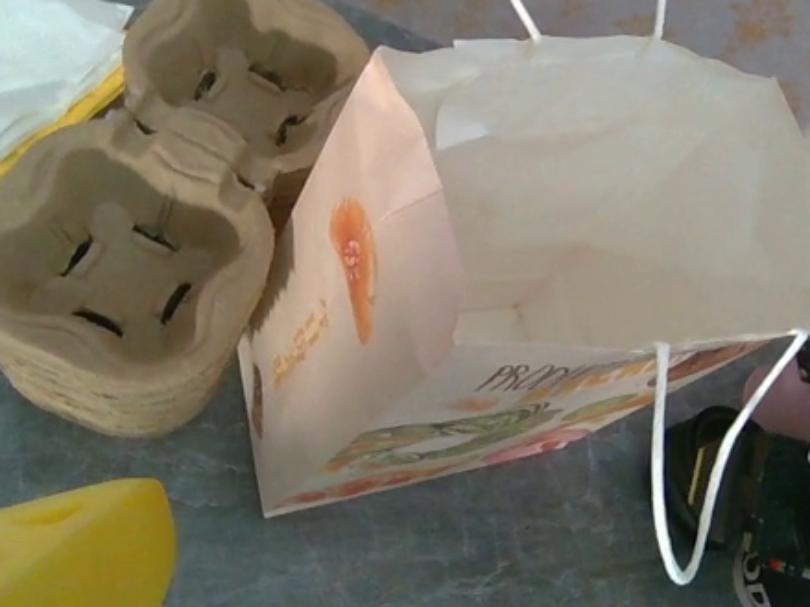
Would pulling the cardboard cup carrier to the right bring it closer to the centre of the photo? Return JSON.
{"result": "yes"}

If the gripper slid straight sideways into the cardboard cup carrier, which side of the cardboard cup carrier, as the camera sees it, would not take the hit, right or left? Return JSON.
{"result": "left"}

